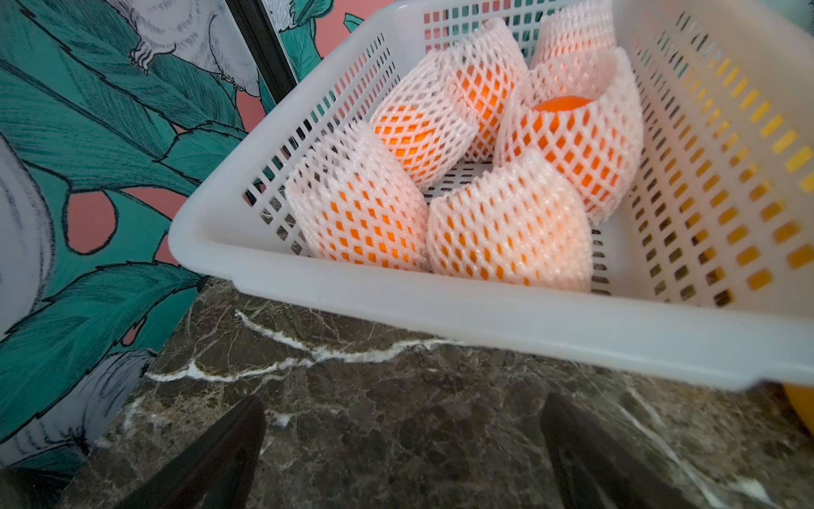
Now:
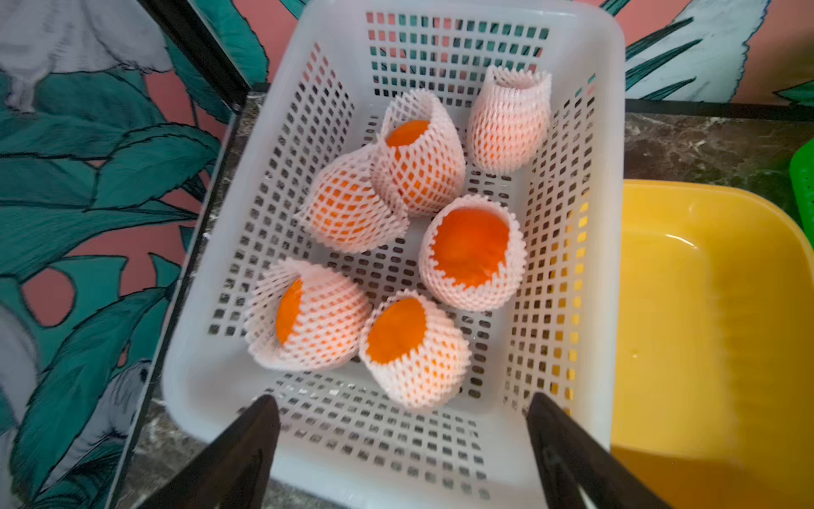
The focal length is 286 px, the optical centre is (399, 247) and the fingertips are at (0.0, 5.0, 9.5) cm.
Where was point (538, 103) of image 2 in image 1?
[609, 18]
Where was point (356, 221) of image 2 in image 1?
[419, 124]
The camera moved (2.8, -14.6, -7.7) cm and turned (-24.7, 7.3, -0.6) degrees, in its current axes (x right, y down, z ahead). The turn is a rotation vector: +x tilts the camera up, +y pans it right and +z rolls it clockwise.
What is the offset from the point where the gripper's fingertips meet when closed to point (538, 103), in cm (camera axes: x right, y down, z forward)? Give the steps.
Same point in image 1: (609, 18)
Lens distortion: small
Without the rotation = (609, 18) rotated by (24.7, -7.3, 0.6) degrees = (675, -255)
Parallax in y = -255 - 103 = -358 px
Pixels from centre = -255 - 247 = -502 px
Depth = (focal length * move down - pixels from centre * move ahead) / parallax = (286 * (-14.6) - (-502) * (-7.7)) / (-358) = (-4175.6 - 3865.4) / (-358) = -8041 / (-358) = 22.5 cm
Right of the camera ≈ 11.0 cm
Down from the camera ≈ -10.6 cm
From the fingertips = (right, down, depth) - fingertips = (11.0, -10.6, 22.5) - (0.0, 5.0, 9.5) = (11.0, -15.6, 13.0) cm
Would the fingertips close on that exact spot? no
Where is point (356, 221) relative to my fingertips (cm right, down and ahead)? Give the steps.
Same point in image 1: (419, 124)
Lens distortion: small
Without the rotation = (419, 124) rotated by (24.7, -7.3, 0.6) degrees = (385, -70)
Parallax in y = -70 - 221 = -291 px
Pixels from centre = -70 - 247 = -317 px
Depth = (focal length * move down - pixels from centre * move ahead) / parallax = (286 * (-14.6) - (-317) * (-7.7)) / (-291) = (-4175.6 - 2440.9) / (-291) = -6616.5 / (-291) = 22.7 cm
Right of the camera ≈ -3.4 cm
Down from the camera ≈ -1.9 cm
From the fingertips = (right, down, depth) - fingertips = (-3.4, -1.9, 22.7) - (0.0, 5.0, 9.5) = (-3.4, -6.9, 13.2) cm
Would the fingertips close on that exact spot? no
